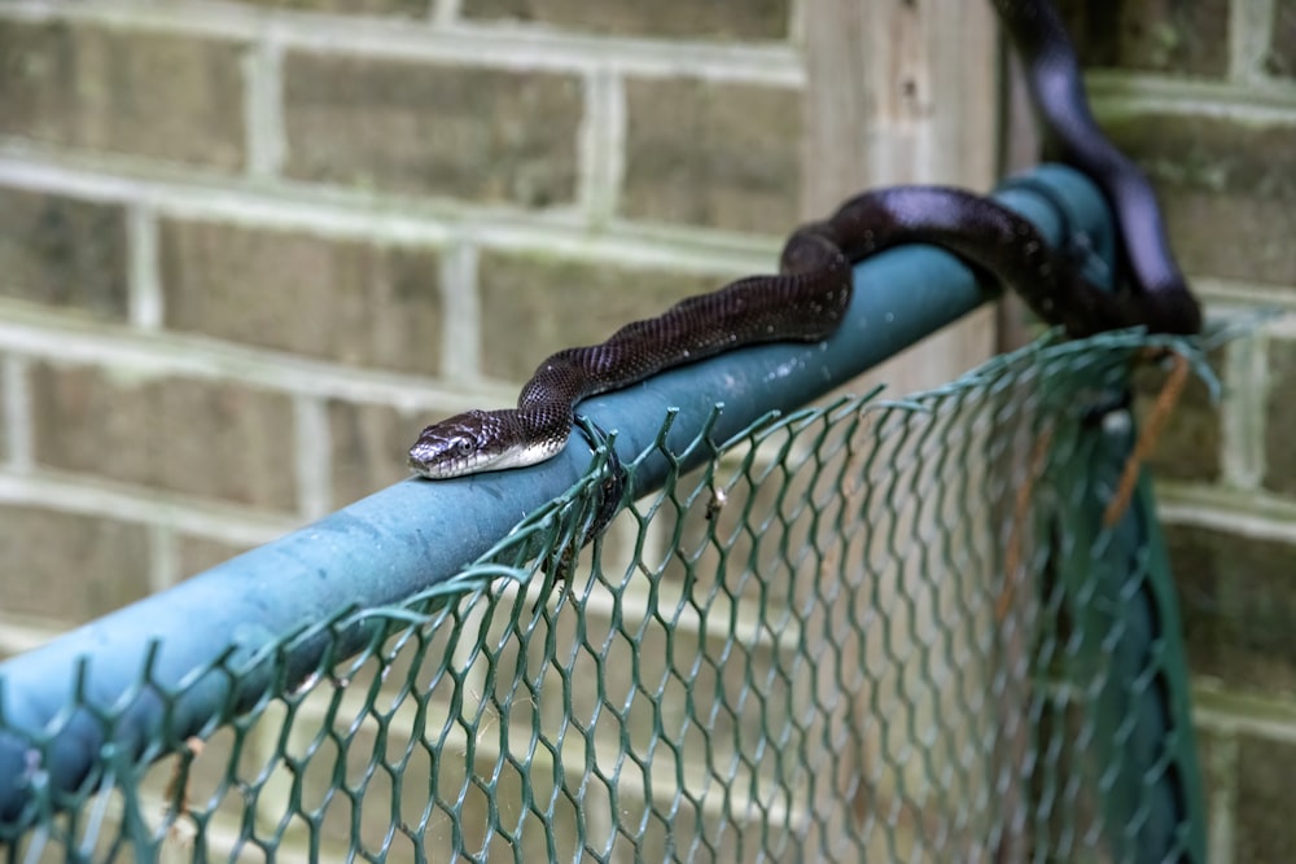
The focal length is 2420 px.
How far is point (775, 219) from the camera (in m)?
1.479
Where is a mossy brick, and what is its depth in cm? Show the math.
Pixel: (432, 128)
Opposite edges: (284, 110), (574, 144)
Size in pixels = √((574 − 284)² + (144 − 110)²) = 292 px
True size ≈ 19.0 cm
Distance = focal length × true size / size in pixels = 2420 × 19.0 / 292 = 157.5 cm
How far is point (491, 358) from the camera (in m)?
1.581
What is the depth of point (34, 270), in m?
1.724
